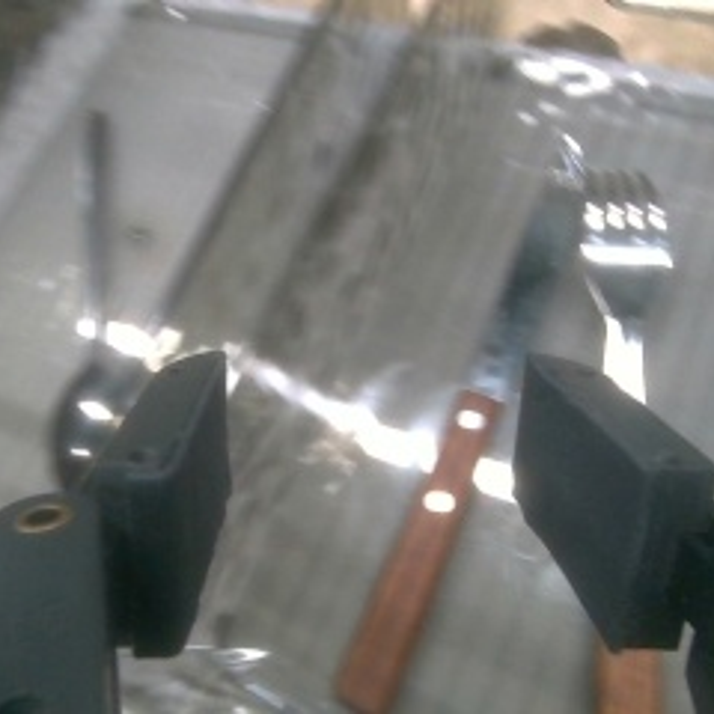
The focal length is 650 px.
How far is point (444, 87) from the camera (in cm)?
22.0
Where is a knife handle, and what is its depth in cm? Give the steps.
Pixel: (391, 620)
Endpoints: (397, 544), (444, 562)
Size in the image = √((444 − 397)² + (562 − 544)²) = 50 px
Physical size ≈ 1.5 cm
Depth = focal length × physical size ÷ size in the image = 650 × 1.5 ÷ 50 = 19.5 cm
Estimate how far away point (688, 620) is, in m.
0.070
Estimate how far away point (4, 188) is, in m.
0.291
